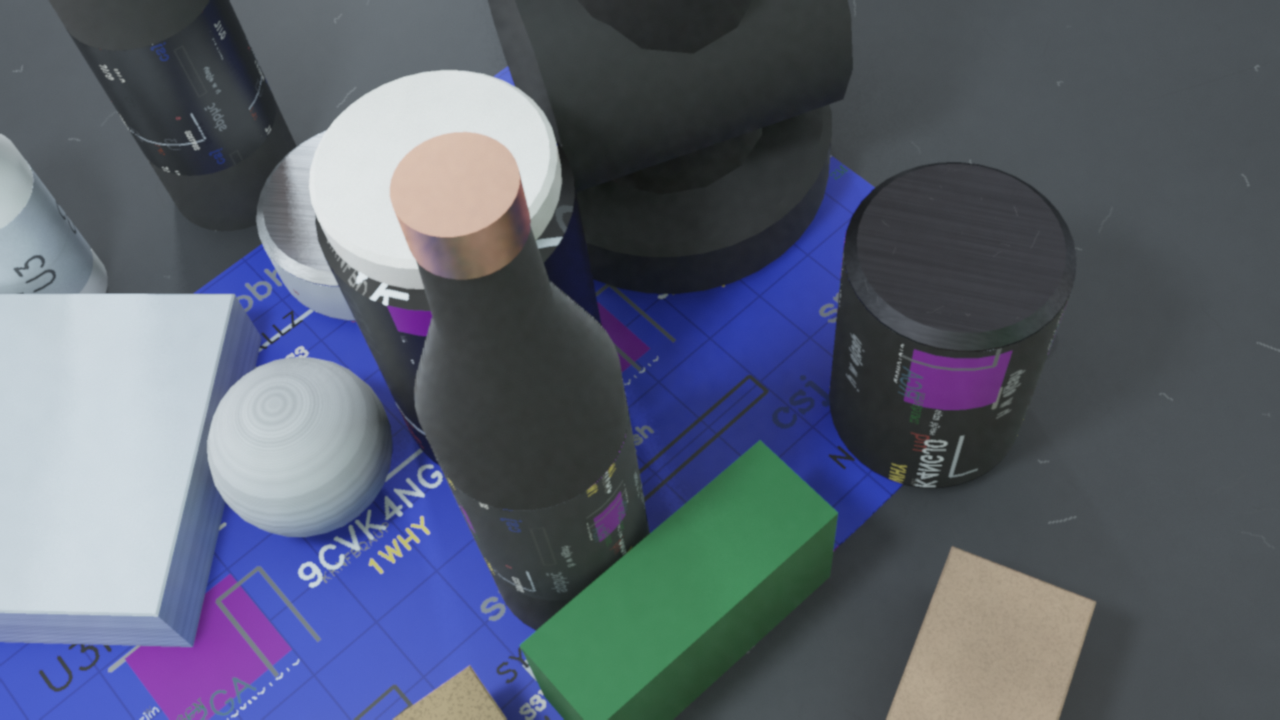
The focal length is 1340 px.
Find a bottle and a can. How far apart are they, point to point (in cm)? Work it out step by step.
Bottle: at (515, 382), depth ≈ 34.8 cm
Can: at (945, 320), depth ≈ 41.7 cm
Offset across the image ≈ 12.9 cm
Depth offset = 41.7 − 34.8 = 6.9 cm
Straight-line distance = √(offset across the image² + depth offset²) = √(12.9² + 6.9²) = 14.6 cm
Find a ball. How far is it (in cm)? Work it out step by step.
Position in the image: (300, 446)
Edges: (208, 447), (392, 447)
Size in pixels = 392 − 208 = 184 px
Actual size ≈ 6.4 cm
Distance from the camera = focal length × actual size ÷ size in pixels = 1340 × 6.4 ÷ 184 = 46.6 cm
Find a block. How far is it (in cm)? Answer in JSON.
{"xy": [688, 597], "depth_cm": 43.2}
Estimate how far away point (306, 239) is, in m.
0.545
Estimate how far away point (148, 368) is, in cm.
51.9
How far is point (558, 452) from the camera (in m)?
0.367
